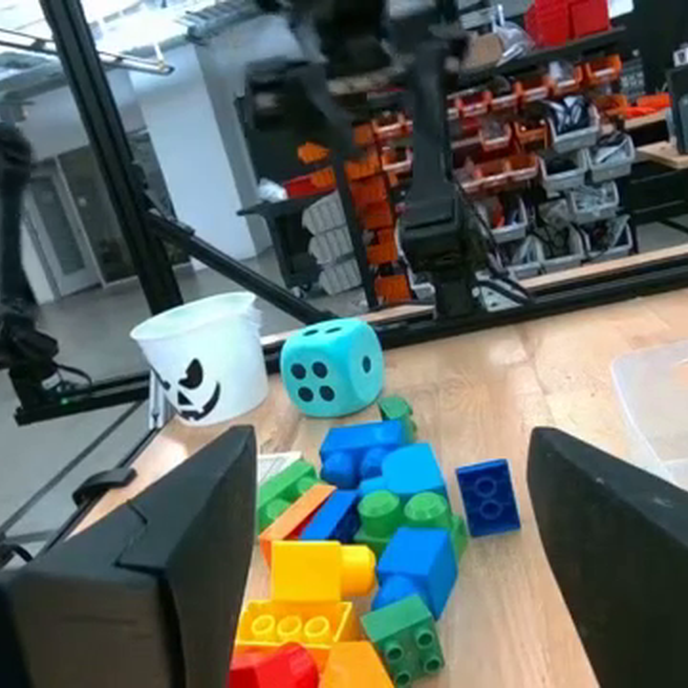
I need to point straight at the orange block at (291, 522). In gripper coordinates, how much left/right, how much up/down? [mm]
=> The gripper should go 45 millimetres to the left and 190 millimetres down.
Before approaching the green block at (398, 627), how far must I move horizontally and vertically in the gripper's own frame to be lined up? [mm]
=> Aligning the claw with the green block at (398, 627) in the end effector's frame takes 16 millimetres to the right and 176 millimetres down.
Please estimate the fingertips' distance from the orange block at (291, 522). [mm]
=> It measures 307 millimetres.
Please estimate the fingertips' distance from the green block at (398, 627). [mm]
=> It measures 223 millimetres.
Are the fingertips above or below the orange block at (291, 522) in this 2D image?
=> In the 2D image, the fingertips are above the orange block at (291, 522).
